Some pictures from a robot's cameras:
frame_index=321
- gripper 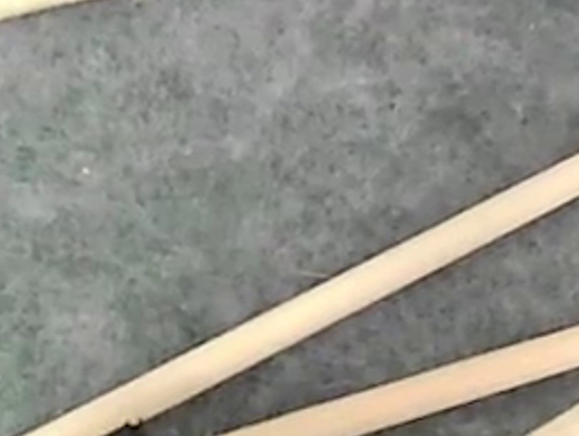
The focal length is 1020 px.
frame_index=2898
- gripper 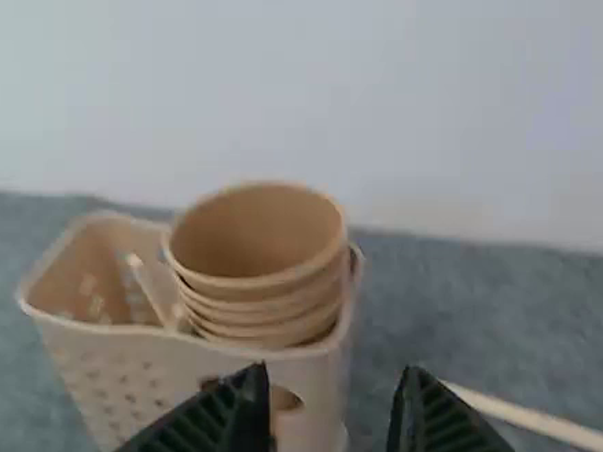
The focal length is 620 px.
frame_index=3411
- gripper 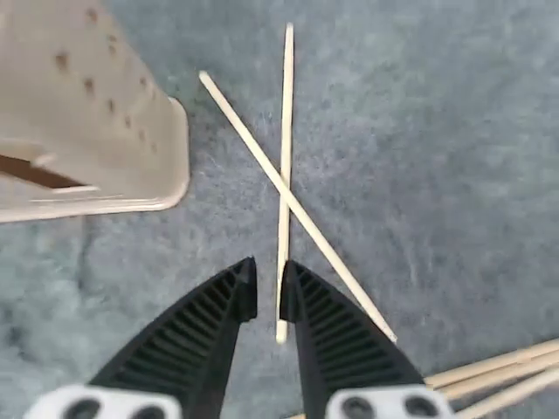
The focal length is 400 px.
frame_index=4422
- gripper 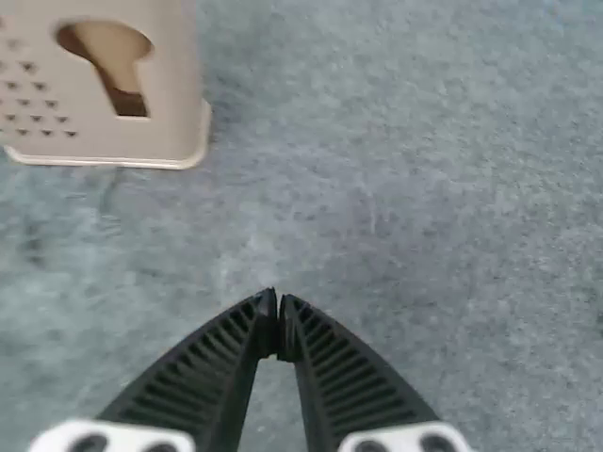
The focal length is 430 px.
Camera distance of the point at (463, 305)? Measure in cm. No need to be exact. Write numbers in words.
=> Twenty-nine centimetres
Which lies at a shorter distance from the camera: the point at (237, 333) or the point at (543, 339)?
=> The point at (237, 333)
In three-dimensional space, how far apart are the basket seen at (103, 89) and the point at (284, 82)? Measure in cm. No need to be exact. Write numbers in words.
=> Sixteen centimetres
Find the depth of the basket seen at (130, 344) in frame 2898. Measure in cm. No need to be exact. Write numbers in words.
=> Twenty-nine centimetres
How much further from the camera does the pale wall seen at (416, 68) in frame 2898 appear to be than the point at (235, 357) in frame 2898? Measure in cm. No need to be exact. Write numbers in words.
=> Twenty-three centimetres
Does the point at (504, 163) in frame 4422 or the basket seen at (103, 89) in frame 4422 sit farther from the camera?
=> The point at (504, 163) in frame 4422
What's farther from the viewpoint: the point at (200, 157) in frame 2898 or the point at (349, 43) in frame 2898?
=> The point at (200, 157) in frame 2898
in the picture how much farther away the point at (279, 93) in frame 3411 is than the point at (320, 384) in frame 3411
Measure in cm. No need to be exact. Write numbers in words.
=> Seventeen centimetres
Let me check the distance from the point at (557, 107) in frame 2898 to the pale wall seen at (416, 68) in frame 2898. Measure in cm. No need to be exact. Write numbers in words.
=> Twelve centimetres
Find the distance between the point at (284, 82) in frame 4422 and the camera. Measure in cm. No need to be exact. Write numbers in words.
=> Thirty-seven centimetres
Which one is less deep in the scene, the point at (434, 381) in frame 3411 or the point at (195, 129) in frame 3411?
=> The point at (434, 381) in frame 3411
